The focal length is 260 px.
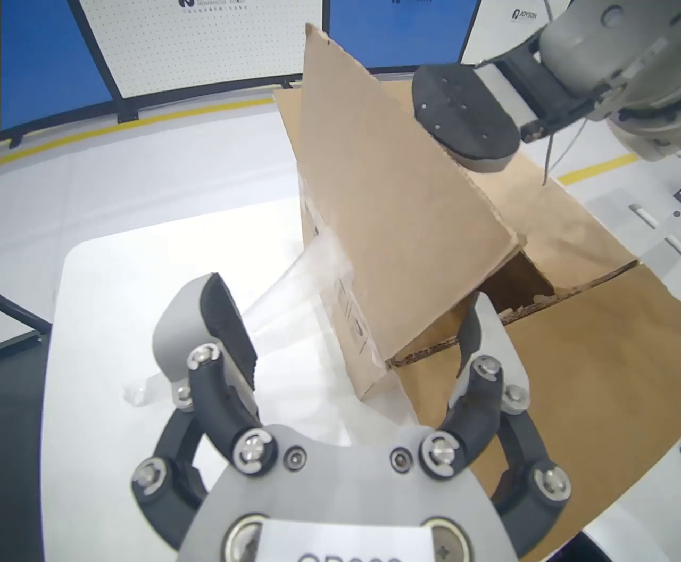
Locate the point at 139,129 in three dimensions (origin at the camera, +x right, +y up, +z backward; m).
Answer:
(-1.348, 1.003, -1.584)

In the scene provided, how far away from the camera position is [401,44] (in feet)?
6.59

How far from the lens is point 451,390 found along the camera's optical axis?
0.522ft

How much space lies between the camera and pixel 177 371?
0.265 feet

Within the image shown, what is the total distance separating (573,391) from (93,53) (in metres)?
2.46

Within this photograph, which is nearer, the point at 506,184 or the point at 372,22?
the point at 506,184

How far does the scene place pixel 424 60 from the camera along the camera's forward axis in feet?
7.15

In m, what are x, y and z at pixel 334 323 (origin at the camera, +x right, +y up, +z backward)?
(-0.012, -0.054, -0.333)

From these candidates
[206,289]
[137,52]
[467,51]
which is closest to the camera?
[206,289]

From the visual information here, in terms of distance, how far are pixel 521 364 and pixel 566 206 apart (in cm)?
29.7

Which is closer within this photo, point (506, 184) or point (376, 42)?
point (506, 184)

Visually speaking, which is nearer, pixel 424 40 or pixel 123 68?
pixel 123 68

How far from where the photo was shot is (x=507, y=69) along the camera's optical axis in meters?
0.11

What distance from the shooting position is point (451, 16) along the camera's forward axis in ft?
6.41

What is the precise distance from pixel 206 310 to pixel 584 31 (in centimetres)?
18.9

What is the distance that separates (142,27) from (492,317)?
229.6 cm

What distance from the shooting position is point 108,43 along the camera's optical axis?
1309mm

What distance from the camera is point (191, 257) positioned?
39.8cm

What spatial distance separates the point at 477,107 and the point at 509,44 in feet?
11.69

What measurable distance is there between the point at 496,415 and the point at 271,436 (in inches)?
2.45

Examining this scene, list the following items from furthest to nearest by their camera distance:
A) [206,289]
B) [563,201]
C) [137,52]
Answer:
1. [137,52]
2. [563,201]
3. [206,289]

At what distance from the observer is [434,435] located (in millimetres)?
60

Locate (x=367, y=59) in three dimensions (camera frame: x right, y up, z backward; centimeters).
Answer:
(19.1, 182.4, -200.3)
